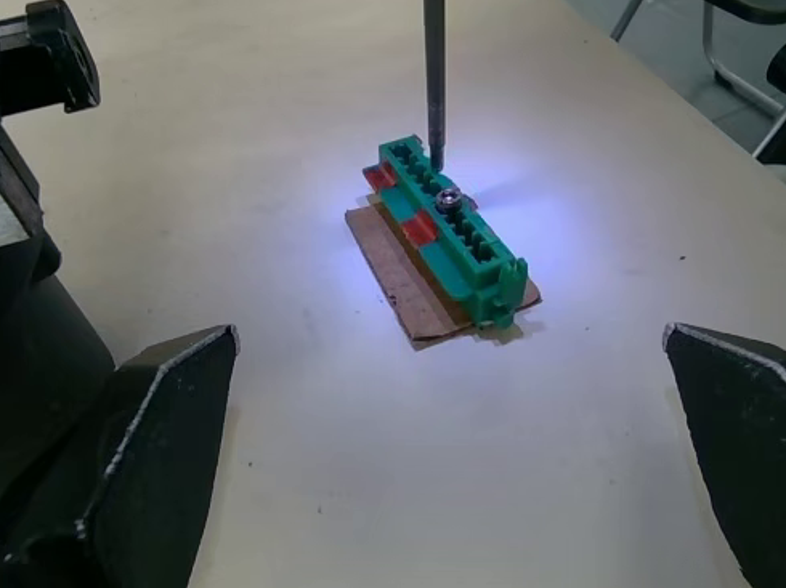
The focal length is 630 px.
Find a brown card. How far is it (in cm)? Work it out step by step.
Position in the image: (427, 314)
Edges: (382, 289), (421, 260)
Span in pixels = sqrt((421 - 382)^2 + (289 - 260)^2) = 49 px
True span: about 1.0 cm
Distance from the camera = focal length * true span / span in pixels = 630 * 1.0 / 49 = 12.9 cm
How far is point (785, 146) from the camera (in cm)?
51.6
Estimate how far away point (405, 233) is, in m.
0.130
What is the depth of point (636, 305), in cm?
11.7
